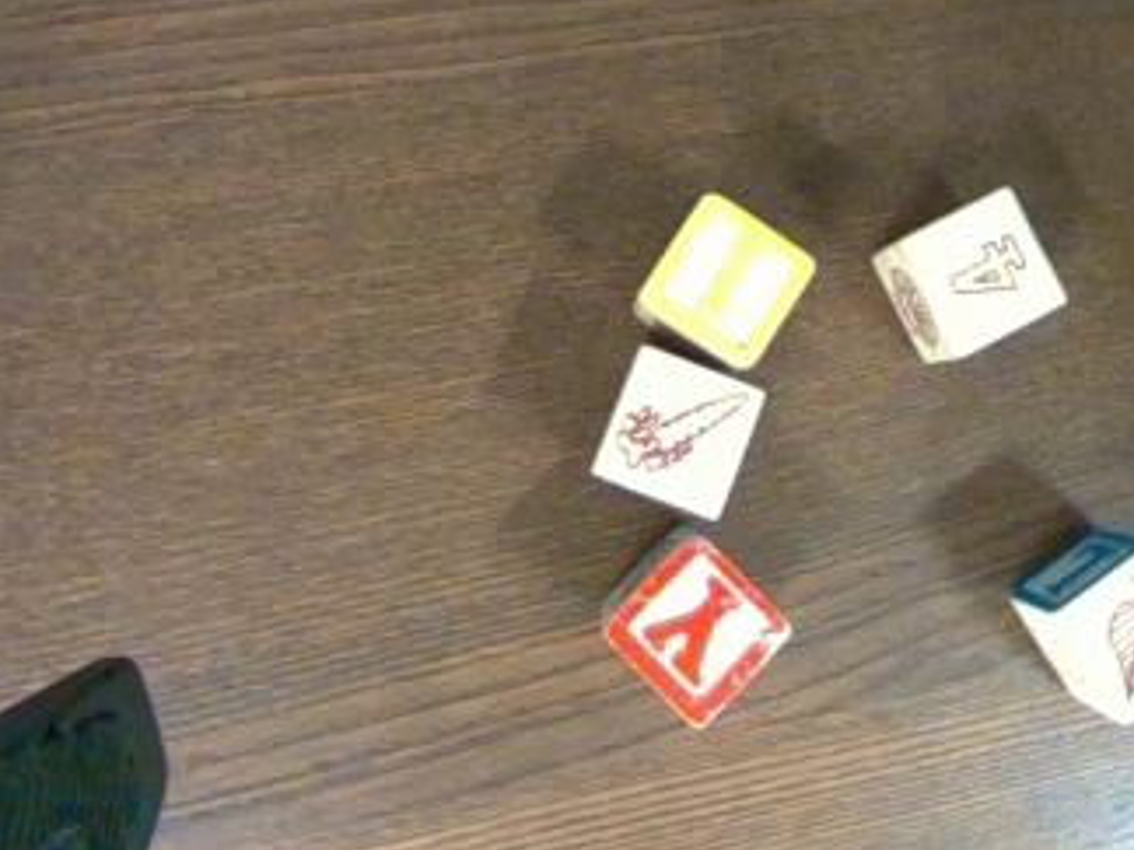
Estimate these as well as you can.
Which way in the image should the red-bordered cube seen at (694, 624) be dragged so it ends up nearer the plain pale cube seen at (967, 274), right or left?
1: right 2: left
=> 1: right
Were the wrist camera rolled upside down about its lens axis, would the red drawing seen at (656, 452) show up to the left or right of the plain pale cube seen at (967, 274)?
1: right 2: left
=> 1: right
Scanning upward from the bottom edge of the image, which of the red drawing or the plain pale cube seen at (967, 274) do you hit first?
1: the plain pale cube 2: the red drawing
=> 2: the red drawing
